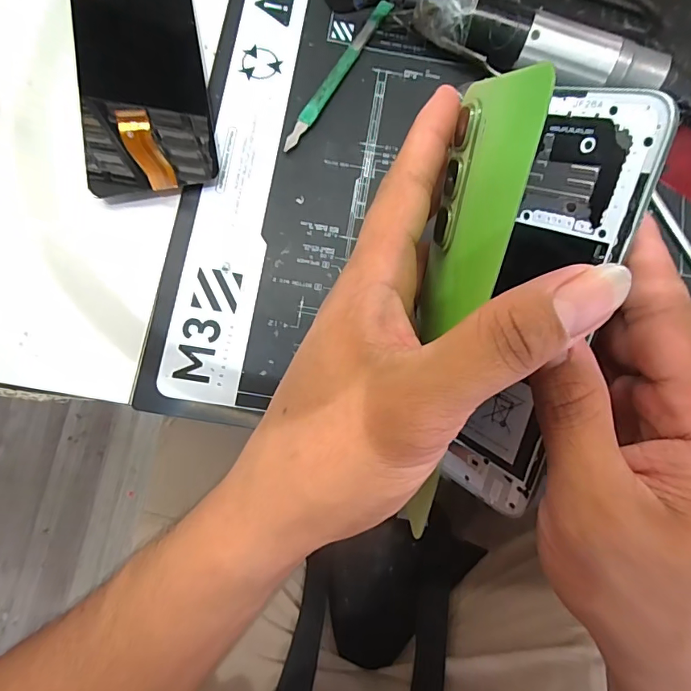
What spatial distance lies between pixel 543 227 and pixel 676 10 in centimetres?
25.4

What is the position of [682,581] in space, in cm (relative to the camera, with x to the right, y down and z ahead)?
(9.8, 6.8, 13.1)

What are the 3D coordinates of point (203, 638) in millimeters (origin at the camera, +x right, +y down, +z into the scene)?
(-54, 111, 174)

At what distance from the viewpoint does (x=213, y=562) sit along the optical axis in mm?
153

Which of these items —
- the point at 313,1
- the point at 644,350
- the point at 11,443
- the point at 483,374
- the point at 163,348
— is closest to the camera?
the point at 483,374

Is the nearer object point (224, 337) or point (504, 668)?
point (224, 337)

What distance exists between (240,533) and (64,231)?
20.5cm

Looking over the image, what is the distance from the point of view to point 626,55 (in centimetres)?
24.9

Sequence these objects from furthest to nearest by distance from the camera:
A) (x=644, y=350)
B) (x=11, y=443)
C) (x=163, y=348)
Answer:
(x=11, y=443), (x=163, y=348), (x=644, y=350)

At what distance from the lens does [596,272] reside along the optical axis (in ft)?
0.41

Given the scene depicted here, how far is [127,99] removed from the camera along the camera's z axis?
1.569ft

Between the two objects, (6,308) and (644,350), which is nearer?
(644,350)

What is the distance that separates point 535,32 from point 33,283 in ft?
1.01

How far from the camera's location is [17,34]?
0.27 meters

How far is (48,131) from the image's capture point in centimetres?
26.2

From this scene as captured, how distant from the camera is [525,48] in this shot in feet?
0.84

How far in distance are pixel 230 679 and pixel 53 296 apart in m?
0.33

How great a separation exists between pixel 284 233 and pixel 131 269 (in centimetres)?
8.8

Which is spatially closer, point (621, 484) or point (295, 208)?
point (621, 484)

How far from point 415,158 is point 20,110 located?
24.7 cm

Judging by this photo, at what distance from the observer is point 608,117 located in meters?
0.14

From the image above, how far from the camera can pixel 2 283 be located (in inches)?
9.76

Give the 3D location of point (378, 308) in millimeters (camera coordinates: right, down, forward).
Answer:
(11, -12, 148)
